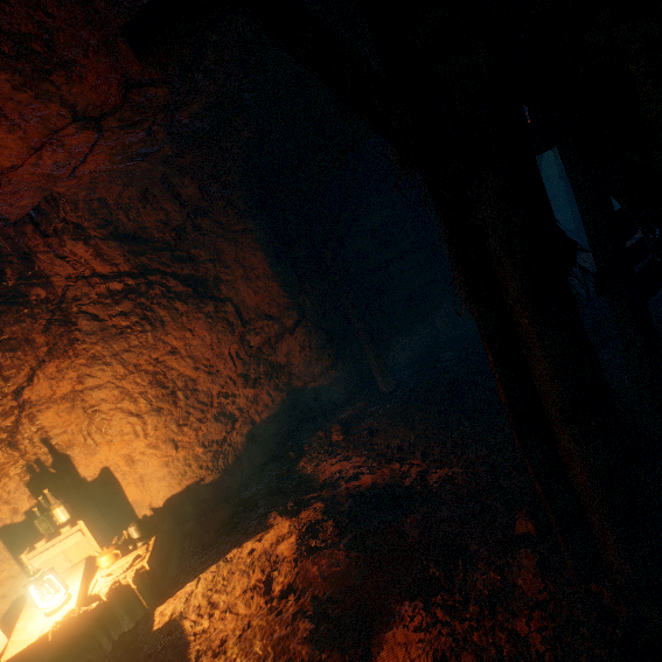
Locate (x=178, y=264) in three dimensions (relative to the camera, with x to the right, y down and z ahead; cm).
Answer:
(-229, -100, 567)

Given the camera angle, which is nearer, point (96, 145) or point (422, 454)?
point (96, 145)

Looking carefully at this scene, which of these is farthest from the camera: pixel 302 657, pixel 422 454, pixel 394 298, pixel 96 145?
pixel 394 298

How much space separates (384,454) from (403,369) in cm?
288

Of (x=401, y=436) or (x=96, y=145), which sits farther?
(x=401, y=436)

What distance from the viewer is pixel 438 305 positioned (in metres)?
7.80

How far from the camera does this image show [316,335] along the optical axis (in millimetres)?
6937

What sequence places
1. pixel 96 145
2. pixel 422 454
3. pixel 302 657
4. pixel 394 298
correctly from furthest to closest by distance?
pixel 394 298
pixel 422 454
pixel 96 145
pixel 302 657

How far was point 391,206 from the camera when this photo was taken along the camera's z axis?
755 centimetres

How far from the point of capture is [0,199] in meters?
3.99

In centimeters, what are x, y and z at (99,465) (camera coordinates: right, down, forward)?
(-326, 190, 535)

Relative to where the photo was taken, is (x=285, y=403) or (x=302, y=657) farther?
(x=285, y=403)

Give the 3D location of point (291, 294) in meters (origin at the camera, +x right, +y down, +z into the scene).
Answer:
(-0.68, -0.63, 6.48)

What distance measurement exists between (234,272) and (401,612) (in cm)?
498

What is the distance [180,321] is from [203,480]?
2.37m

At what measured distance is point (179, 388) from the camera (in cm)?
569

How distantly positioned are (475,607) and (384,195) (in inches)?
259

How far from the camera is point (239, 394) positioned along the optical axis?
6286 millimetres

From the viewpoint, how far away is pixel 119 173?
4.64 meters

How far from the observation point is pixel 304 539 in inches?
150

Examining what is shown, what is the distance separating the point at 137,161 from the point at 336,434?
4618 mm

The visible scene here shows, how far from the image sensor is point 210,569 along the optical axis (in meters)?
4.05

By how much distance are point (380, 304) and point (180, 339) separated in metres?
3.58
